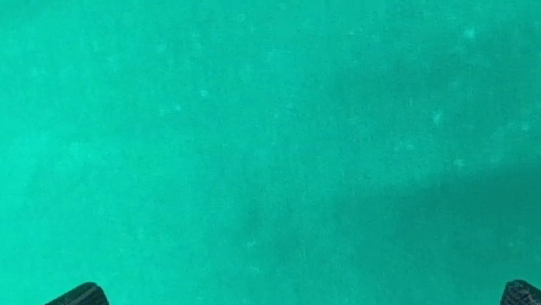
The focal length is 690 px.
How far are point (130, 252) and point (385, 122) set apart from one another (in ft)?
0.383

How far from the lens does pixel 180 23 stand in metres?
0.240

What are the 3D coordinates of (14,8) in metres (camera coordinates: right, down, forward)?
(-0.095, -0.053, 0.266)

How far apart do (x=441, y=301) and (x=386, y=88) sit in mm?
72

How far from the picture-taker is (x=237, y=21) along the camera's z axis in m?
0.231

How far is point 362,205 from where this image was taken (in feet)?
0.740

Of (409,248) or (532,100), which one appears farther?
(409,248)

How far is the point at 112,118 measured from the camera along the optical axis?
0.260 metres

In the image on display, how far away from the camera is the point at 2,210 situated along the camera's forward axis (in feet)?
0.962

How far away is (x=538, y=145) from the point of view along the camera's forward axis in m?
0.198

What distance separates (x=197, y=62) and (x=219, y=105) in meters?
0.016

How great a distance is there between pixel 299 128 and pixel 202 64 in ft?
0.134

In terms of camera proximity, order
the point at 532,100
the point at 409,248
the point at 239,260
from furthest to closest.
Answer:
the point at 239,260 > the point at 409,248 > the point at 532,100

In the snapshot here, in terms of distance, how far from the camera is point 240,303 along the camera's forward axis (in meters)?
0.254

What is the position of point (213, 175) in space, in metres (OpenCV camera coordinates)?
(-0.020, 0.009, 0.247)

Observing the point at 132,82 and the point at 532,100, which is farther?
the point at 132,82

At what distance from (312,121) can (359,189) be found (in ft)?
0.090

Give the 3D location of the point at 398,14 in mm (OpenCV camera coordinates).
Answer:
(39, -42, 208)

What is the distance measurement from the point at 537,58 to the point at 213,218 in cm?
12.4

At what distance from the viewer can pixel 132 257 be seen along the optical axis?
0.887 feet

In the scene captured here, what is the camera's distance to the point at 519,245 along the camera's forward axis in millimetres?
206

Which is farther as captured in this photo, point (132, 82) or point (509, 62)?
point (132, 82)

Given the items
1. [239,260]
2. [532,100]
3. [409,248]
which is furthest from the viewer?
[239,260]
